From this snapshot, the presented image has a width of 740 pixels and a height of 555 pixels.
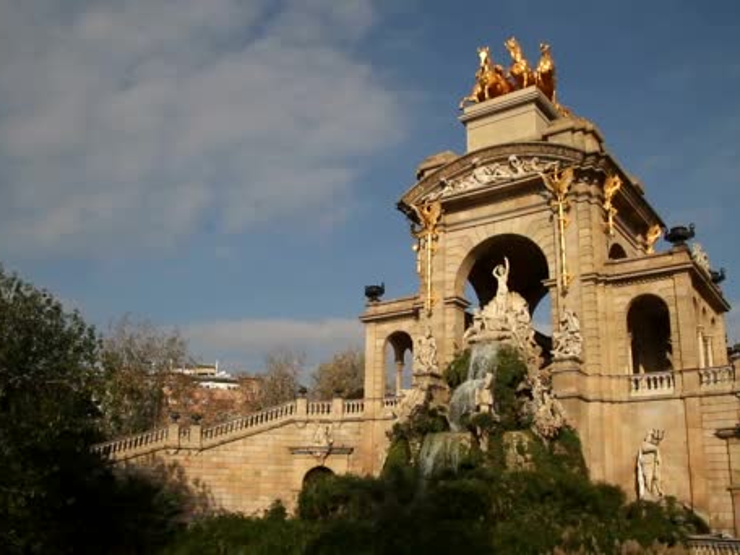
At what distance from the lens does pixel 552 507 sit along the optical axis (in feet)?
61.4

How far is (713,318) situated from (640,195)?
531 centimetres

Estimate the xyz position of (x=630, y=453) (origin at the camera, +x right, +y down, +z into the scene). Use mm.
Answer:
(7750, 5237, 24328)

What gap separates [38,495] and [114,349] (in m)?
23.0

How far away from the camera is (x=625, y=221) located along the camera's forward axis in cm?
3012

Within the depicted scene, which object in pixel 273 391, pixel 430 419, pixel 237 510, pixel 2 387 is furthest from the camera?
pixel 273 391

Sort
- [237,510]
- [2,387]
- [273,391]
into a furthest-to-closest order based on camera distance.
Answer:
1. [273,391]
2. [237,510]
3. [2,387]

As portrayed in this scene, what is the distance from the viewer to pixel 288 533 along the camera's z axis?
18.8m

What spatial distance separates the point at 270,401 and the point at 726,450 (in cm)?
3047

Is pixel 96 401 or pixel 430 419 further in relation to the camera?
pixel 430 419

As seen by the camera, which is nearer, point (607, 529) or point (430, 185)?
point (607, 529)

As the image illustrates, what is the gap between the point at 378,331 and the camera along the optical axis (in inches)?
1261

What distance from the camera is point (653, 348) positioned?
31384 mm

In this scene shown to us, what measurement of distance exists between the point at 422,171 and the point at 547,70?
6.63 metres

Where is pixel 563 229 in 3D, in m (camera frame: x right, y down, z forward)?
(6.38, -1.58, 26.91)

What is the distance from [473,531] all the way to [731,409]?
10224mm

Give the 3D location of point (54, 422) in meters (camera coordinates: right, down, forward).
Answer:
(-6.78, 3.12, 17.59)

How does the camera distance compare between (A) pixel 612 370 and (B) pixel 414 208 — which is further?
(B) pixel 414 208

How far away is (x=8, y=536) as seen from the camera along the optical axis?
59.6 feet

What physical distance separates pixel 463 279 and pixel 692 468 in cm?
1036

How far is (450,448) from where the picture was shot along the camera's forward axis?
22.2 metres

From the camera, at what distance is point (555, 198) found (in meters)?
27.3

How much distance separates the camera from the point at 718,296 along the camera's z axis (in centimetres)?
3033
